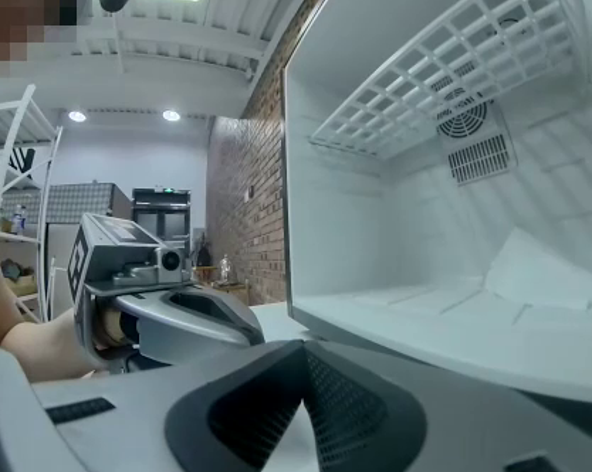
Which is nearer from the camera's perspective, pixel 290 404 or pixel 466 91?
pixel 290 404

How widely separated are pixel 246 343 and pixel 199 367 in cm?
4.5

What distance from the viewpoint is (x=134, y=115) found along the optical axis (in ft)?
11.79

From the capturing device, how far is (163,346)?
0.402 ft

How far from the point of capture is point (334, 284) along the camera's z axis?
29.5 centimetres

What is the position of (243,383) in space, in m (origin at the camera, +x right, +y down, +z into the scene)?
(-0.019, 0.051, 0.065)

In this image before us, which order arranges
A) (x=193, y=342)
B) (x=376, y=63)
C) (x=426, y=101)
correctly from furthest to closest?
1. (x=376, y=63)
2. (x=426, y=101)
3. (x=193, y=342)

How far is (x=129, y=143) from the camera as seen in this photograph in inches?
145.09

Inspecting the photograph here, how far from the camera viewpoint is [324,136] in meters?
0.31

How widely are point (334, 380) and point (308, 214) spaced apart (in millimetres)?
239

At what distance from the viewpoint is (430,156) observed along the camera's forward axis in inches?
10.84

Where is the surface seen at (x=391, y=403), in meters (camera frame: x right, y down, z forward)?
(0.028, 0.050, 0.051)

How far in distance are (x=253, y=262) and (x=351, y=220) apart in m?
1.44

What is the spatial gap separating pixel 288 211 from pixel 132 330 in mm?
224

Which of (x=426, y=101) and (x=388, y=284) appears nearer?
(x=426, y=101)

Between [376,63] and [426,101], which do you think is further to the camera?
[376,63]

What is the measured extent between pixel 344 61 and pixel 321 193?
22.5cm

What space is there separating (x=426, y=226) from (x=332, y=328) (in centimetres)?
21.5

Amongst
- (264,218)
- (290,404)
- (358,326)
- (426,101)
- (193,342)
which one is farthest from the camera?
(264,218)

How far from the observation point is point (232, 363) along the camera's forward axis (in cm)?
7.9

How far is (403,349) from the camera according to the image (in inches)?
4.78

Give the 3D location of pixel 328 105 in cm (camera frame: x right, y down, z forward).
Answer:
(5.4, -22.3, 32.7)

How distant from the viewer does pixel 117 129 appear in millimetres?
3520
